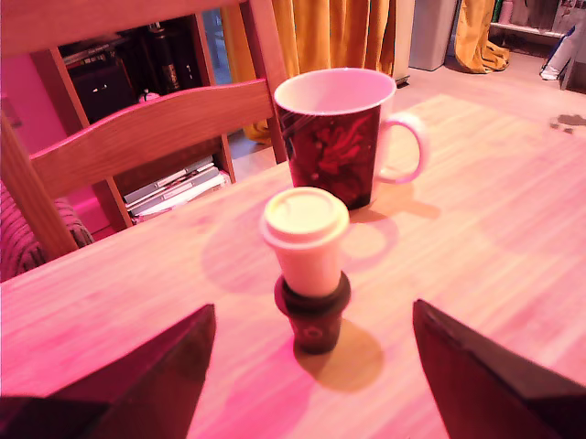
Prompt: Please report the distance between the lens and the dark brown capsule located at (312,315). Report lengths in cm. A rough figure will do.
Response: 18 cm

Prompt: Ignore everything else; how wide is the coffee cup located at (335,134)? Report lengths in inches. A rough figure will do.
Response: 3 in

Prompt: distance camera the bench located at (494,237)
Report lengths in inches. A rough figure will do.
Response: 10 in

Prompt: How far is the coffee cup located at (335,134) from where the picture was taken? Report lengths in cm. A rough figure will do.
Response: 26 cm

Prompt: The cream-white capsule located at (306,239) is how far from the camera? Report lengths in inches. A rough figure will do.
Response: 6 in

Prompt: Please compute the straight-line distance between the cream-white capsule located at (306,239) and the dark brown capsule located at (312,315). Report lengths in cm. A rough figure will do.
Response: 4 cm

